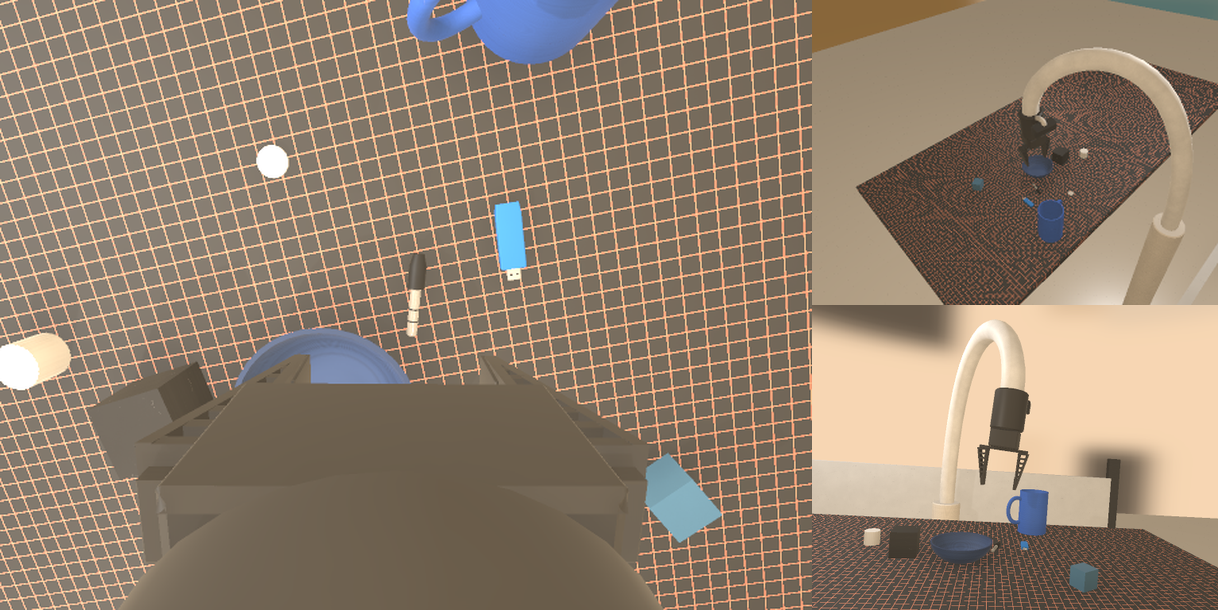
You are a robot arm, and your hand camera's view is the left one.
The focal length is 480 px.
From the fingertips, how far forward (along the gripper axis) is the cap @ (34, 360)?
12.0 cm
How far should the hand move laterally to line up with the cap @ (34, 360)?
left 22.1 cm
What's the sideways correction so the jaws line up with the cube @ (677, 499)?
right 16.6 cm
